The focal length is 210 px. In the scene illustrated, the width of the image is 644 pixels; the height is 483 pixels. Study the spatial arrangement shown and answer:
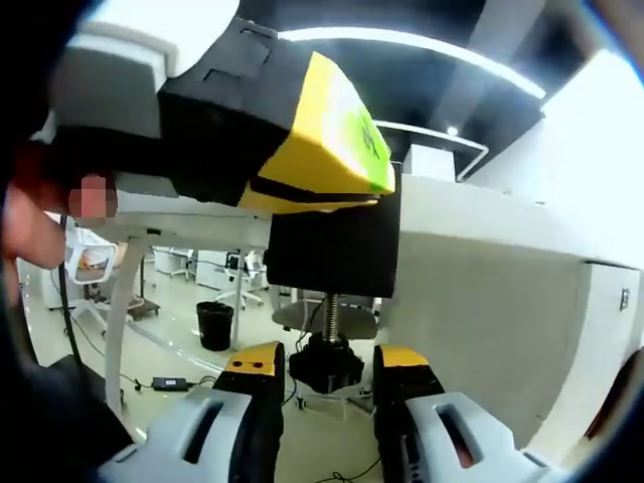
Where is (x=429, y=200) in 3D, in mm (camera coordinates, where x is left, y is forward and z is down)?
(-38, 76, -16)

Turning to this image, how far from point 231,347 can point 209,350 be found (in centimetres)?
17.6

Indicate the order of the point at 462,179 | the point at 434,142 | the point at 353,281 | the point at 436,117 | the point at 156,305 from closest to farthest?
1. the point at 353,281
2. the point at 156,305
3. the point at 436,117
4. the point at 434,142
5. the point at 462,179

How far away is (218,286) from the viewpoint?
2731 millimetres

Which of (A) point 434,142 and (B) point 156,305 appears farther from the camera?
(A) point 434,142

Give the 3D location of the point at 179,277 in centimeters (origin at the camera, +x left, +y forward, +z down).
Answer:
(274.9, 305.8, 65.7)

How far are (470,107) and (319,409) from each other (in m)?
3.76

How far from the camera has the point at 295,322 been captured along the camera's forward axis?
87.1cm

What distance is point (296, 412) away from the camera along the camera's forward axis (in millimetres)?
714

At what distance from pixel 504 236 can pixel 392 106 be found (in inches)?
134.78

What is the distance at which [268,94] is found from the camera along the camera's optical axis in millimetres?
32

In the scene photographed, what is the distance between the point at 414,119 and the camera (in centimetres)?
286.3

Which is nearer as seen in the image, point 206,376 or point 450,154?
point 206,376

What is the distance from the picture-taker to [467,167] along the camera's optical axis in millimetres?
3632

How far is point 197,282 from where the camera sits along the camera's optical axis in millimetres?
2970

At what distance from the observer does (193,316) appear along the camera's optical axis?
1.59 metres

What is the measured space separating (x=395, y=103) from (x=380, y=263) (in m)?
3.40

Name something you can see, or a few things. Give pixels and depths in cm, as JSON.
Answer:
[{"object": "white desk", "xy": [484, 216], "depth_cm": 7.5}, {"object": "black clamp fixture", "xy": [334, 247], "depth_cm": 7.4}, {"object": "black waste bin", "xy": [212, 325], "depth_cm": 114.7}]
